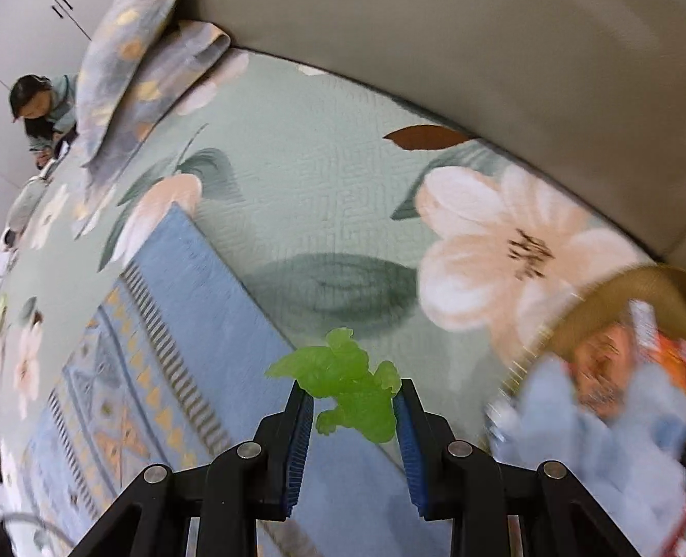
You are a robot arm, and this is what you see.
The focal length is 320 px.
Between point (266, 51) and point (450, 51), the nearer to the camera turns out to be point (450, 51).
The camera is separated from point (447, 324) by 0.230 meters.
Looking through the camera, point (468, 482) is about 0.057 meters away.
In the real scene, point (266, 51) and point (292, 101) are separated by 0.164 meters, point to point.
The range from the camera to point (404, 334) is 0.236 meters.
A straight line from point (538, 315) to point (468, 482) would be 0.196 meters long.
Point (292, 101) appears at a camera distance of 0.365 meters.
